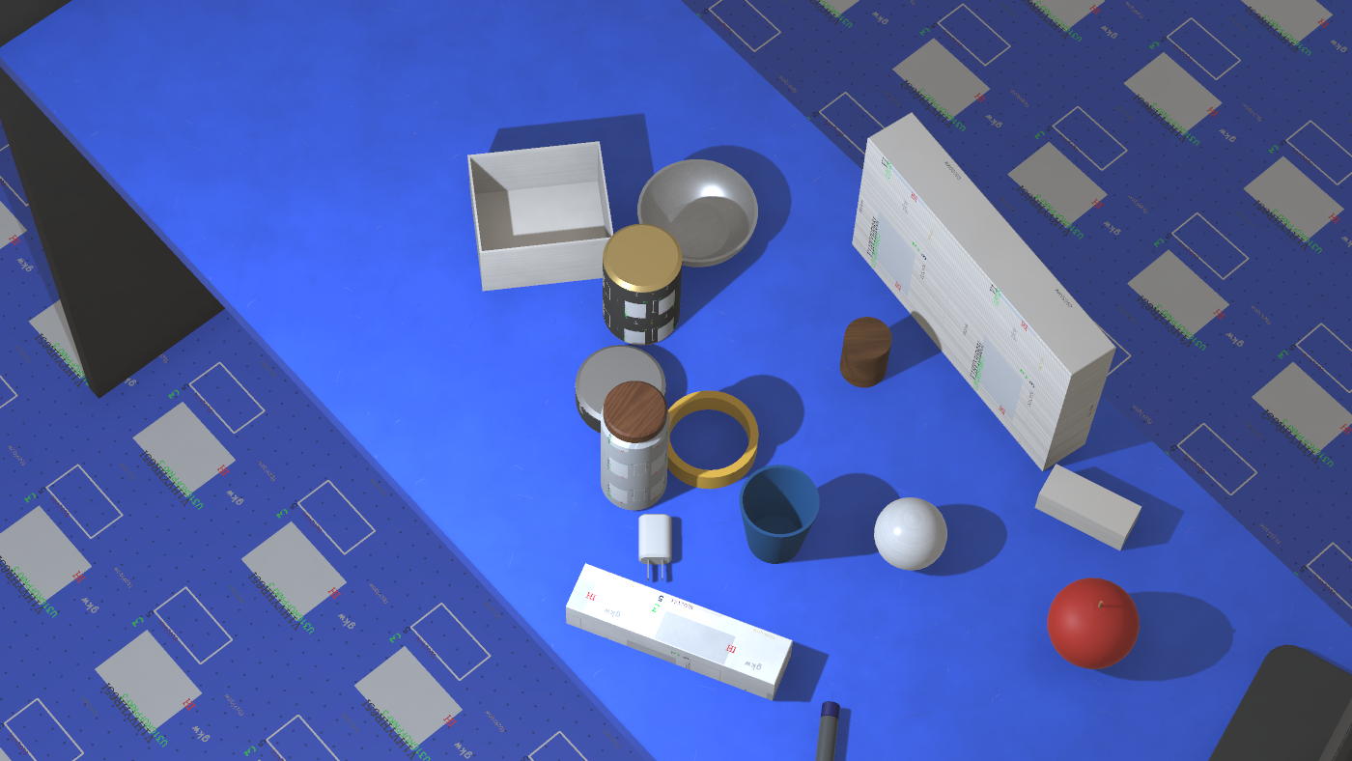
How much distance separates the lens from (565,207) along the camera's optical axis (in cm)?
285.4

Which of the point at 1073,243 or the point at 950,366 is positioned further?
the point at 1073,243

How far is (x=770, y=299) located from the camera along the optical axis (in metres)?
2.81

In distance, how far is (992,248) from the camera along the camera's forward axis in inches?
103.28

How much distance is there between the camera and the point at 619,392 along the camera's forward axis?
8.500 ft

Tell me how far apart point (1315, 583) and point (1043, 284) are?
104.7cm

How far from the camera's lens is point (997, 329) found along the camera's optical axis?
8.698 ft

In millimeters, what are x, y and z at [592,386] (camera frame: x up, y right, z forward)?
(-6, -78, 2725)

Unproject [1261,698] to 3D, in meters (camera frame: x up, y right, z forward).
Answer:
(-0.286, 0.527, 2.619)

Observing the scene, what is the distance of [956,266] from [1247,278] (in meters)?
1.14

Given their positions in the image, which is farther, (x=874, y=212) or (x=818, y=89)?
(x=818, y=89)

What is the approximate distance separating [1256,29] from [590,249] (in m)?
1.44

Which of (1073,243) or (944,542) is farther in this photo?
(1073,243)

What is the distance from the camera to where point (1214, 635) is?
265.8 centimetres

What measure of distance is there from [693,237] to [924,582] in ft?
1.38

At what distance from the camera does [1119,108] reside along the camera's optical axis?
3.81m

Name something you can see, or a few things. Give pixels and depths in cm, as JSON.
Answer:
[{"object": "bin", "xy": [540, 214], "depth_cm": 285.0}, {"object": "bowl", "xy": [701, 210], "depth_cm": 285.5}]

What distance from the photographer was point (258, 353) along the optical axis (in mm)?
3613
